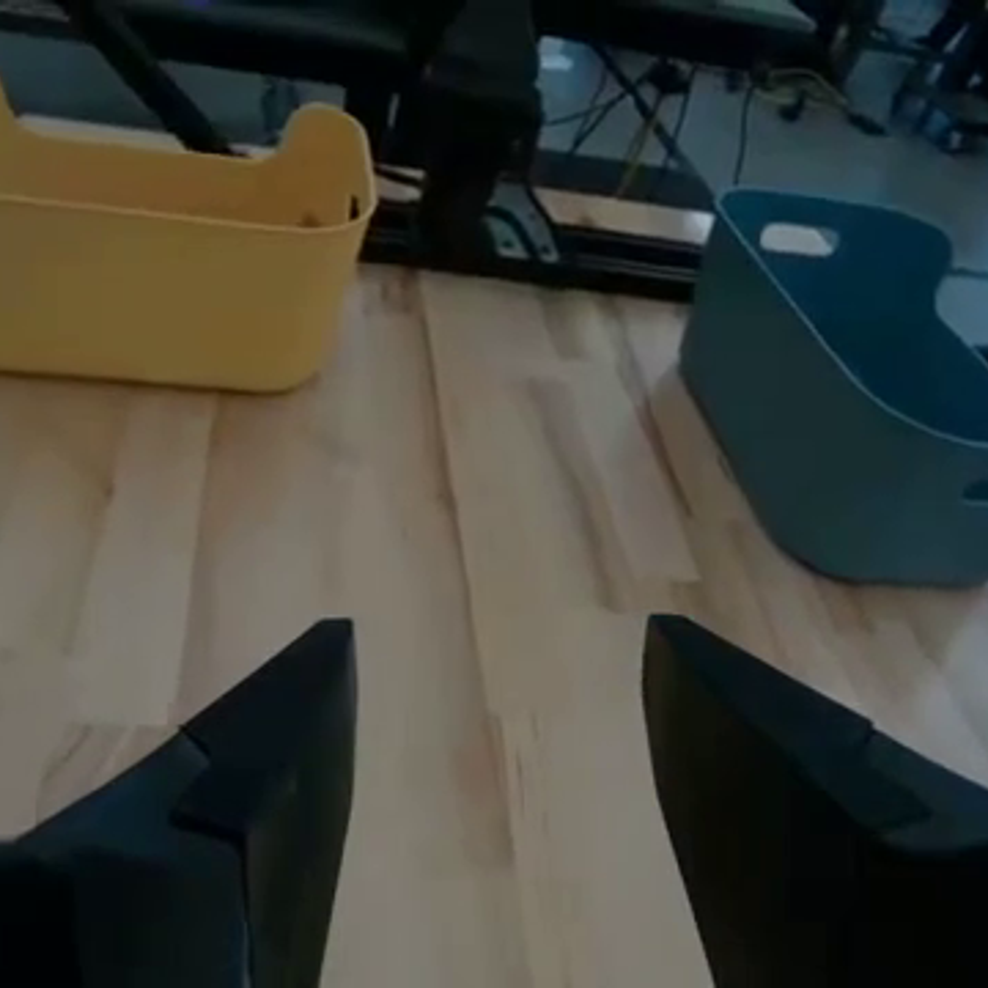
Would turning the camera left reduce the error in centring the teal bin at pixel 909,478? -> No.
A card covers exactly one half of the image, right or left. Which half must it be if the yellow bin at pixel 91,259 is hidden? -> Left.
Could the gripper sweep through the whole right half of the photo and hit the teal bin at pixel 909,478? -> Yes.
